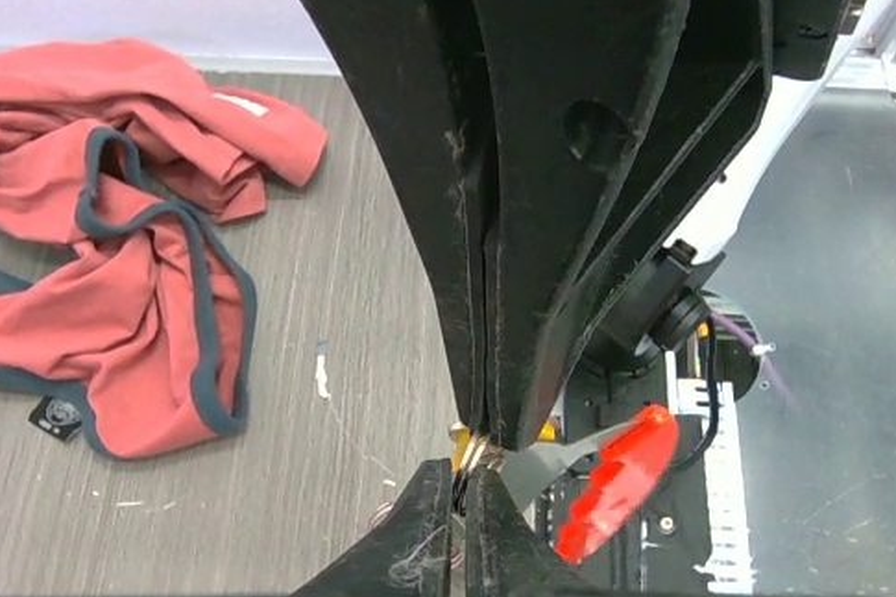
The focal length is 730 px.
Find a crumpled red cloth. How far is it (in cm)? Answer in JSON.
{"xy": [115, 263], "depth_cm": 47.6}
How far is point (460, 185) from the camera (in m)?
0.10
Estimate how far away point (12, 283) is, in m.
0.52
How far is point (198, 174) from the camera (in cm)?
52.8
